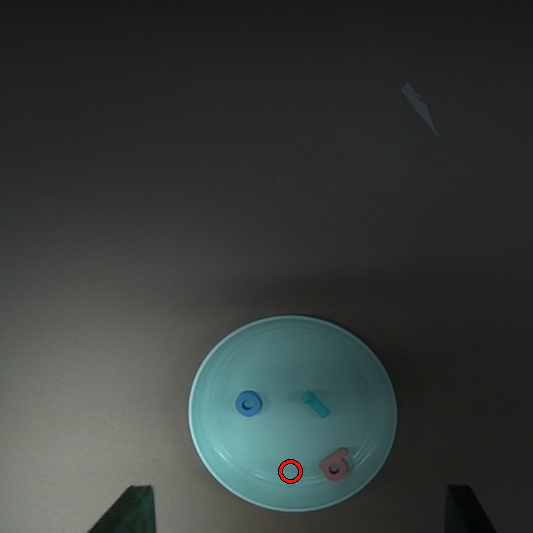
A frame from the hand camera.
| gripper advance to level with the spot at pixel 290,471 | 0.32 m |
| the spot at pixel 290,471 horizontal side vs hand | Left |
